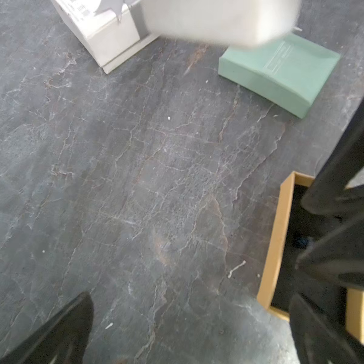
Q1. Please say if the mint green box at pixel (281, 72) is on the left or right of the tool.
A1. right

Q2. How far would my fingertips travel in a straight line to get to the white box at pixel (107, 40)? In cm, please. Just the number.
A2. 19.2

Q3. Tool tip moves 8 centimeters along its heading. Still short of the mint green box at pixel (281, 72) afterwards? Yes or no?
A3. yes

